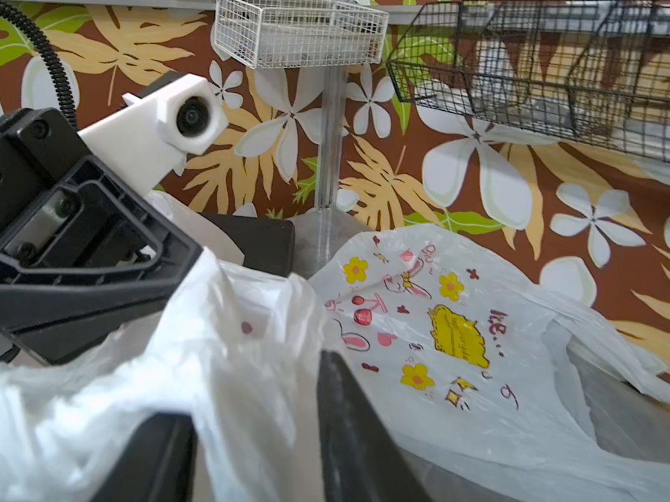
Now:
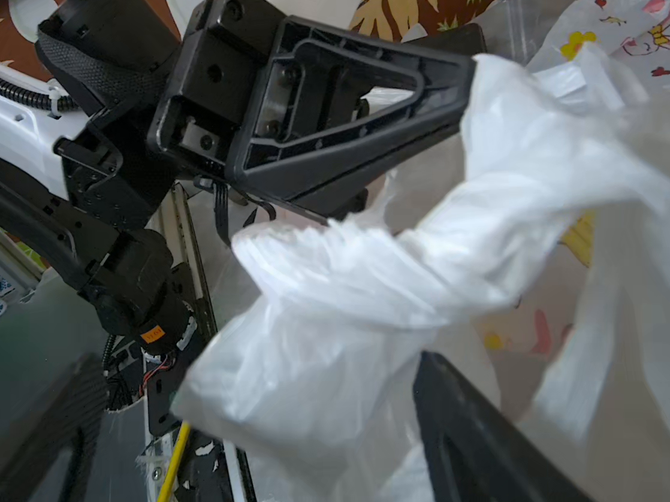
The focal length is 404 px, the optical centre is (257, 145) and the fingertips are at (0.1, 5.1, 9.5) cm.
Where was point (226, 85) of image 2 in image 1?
out of view
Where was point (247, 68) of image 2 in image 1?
[32, 184]
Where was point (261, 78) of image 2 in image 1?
[39, 199]
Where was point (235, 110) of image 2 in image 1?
out of view
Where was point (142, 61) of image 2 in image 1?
out of view
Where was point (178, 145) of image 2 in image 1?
out of view
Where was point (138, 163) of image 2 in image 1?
out of view
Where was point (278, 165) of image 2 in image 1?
[9, 289]
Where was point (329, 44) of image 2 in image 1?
[112, 193]
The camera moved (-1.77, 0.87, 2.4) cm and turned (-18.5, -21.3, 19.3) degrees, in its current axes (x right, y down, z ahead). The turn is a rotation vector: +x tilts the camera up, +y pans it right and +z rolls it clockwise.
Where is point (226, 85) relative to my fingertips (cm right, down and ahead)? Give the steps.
Same point in image 1: out of view, so can't triangulate
Depth ~ 16.0 cm
Right of the camera ~ -1.2 cm
Down from the camera ~ -2.2 cm
From the fingertips = (right, down, depth) - fingertips = (-1.2, -2.2, 16.0) - (0.1, 5.1, 9.5) = (-1.3, -7.3, 6.5) cm
Between the fingers? no
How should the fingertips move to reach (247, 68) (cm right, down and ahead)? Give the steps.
Same point in image 1: (32, 184)
Lens distortion: small, but non-square pixels can throw off triangulation
Depth ~ 16.3 cm
Right of the camera ~ -0.4 cm
Down from the camera ~ -2.9 cm
From the fingertips = (right, down, depth) - fingertips = (-0.4, -2.9, 16.3) - (0.1, 5.1, 9.5) = (-0.5, -8.0, 6.8) cm
Between the fingers? no
